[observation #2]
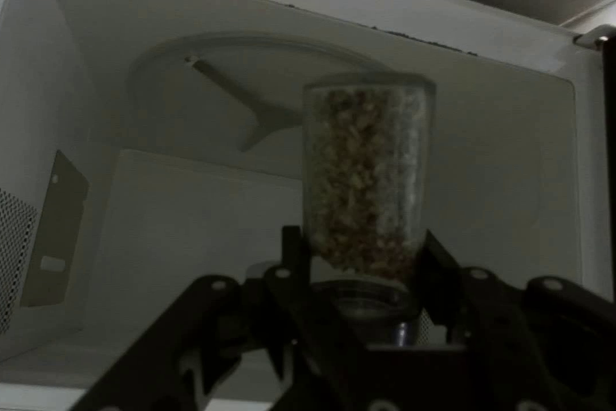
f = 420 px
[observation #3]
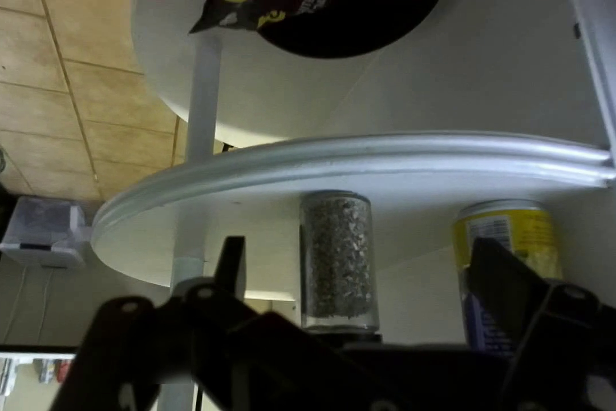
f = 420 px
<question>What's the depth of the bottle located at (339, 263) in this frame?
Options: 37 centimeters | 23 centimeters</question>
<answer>23 centimeters</answer>
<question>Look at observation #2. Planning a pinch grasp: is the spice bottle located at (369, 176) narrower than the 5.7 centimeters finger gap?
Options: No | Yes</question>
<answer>Yes</answer>
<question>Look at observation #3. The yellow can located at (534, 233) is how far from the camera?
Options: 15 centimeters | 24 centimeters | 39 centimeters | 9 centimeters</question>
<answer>24 centimeters</answer>
